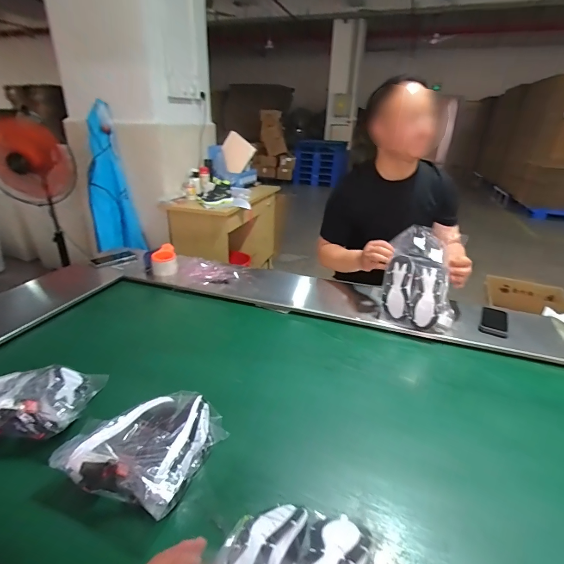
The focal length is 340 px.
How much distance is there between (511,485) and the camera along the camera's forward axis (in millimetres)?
674

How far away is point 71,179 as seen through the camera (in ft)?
6.526

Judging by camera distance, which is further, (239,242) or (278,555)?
(239,242)

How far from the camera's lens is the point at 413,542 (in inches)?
19.73

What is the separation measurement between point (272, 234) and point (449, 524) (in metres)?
2.333

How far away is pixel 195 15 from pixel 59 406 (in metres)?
2.441

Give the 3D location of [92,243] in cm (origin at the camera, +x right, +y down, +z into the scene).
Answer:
(-128.0, -26.4, 230.0)

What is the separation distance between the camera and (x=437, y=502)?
701 mm

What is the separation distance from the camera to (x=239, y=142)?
244.6cm

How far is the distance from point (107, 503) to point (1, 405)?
0.258m

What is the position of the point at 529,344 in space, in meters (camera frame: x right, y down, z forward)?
(0.678, 0.171, 0.929)

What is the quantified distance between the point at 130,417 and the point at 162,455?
0.321 feet

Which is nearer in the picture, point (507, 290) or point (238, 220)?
point (507, 290)

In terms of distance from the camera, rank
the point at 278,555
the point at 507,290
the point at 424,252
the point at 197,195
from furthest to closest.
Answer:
the point at 197,195
the point at 507,290
the point at 424,252
the point at 278,555

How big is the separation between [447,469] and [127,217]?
2.316m

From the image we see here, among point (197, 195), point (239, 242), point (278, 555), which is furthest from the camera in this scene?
point (239, 242)

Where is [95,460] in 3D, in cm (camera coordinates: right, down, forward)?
(-28.7, 27.4, 52.5)

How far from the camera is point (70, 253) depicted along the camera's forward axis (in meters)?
2.131

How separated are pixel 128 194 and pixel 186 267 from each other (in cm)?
133.7

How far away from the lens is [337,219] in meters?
1.312

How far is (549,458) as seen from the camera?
26.19 inches

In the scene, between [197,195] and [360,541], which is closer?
[360,541]

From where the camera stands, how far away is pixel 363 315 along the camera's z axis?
40.65 inches
